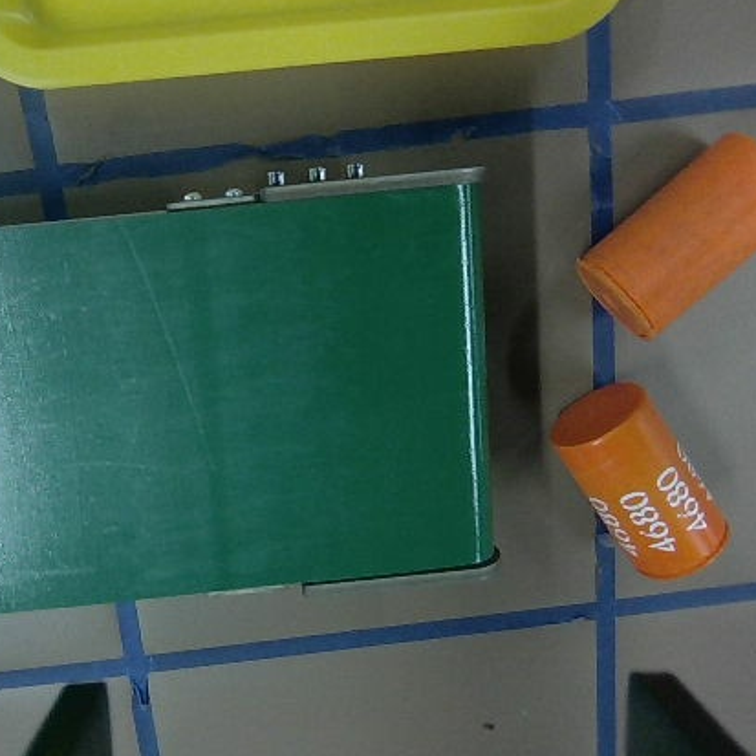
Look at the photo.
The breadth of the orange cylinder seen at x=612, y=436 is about 0.044 metres.
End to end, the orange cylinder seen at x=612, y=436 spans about 0.089 metres.
